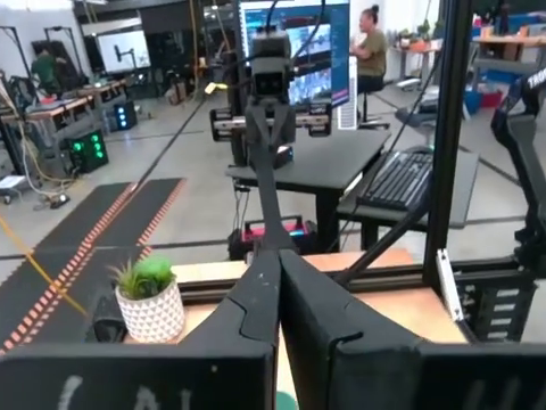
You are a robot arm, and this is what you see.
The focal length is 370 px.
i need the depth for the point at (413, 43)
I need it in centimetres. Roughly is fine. around 525 centimetres
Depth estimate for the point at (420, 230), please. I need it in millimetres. around 1128 millimetres
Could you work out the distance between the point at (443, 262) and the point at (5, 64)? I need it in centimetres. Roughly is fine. around 562 centimetres
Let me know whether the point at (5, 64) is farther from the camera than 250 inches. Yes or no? no
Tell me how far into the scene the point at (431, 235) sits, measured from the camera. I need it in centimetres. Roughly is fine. around 89 centimetres
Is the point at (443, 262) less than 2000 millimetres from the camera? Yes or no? yes
